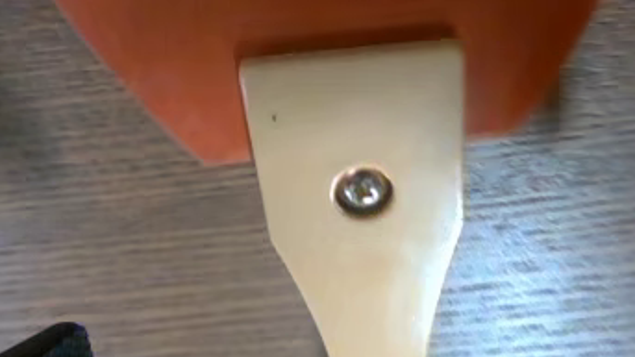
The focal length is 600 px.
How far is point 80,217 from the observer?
123mm

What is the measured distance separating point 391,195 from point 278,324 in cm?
5.1

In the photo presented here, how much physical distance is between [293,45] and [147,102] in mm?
25

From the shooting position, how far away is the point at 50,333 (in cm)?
9.2

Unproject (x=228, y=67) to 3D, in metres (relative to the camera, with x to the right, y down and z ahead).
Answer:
(-0.013, -0.017, 0.092)

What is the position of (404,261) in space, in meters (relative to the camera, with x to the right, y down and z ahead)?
(0.015, 0.014, 0.105)

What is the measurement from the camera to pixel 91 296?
0.434ft

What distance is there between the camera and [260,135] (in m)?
0.10

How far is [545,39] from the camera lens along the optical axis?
88mm

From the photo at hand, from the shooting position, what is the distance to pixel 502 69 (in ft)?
0.30

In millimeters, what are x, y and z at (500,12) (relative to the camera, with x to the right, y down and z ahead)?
(27, -25, 86)

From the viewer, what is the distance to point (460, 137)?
9.4cm

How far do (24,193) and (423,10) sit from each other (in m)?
0.08

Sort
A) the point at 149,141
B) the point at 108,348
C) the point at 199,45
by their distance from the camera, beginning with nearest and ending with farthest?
the point at 199,45
the point at 149,141
the point at 108,348

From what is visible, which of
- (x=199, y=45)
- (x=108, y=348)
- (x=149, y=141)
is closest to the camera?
(x=199, y=45)

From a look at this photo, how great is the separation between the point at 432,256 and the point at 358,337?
0.073 feet

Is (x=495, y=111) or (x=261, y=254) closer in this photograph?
(x=495, y=111)

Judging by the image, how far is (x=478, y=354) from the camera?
14.0 centimetres

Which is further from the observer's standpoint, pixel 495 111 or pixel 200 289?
pixel 200 289

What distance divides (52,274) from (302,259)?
0.186 feet

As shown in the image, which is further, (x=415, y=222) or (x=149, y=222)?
(x=149, y=222)

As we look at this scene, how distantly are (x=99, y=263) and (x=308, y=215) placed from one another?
51 millimetres

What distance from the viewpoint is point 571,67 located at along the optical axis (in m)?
0.11
